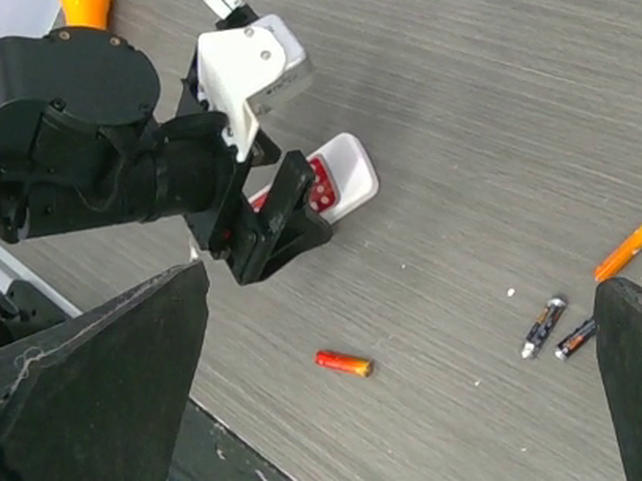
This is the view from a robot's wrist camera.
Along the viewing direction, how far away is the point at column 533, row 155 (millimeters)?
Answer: 437
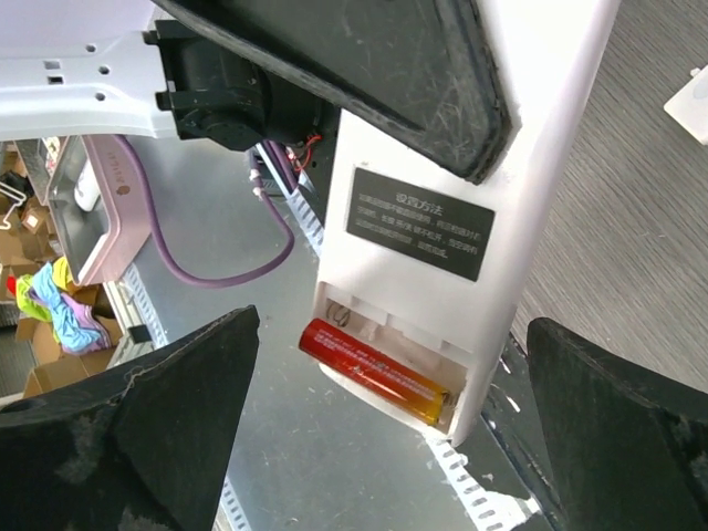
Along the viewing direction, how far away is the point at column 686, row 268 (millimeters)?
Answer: 270
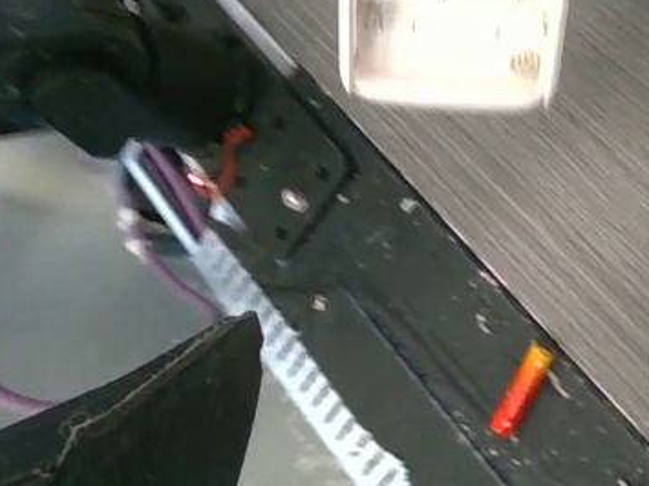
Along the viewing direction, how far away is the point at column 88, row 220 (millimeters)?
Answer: 535
